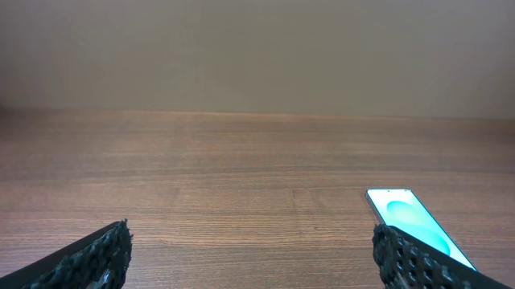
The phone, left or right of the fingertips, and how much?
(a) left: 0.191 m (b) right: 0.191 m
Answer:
(b) right: 0.191 m
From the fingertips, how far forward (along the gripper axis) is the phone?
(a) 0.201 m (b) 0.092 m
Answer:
(a) 0.201 m
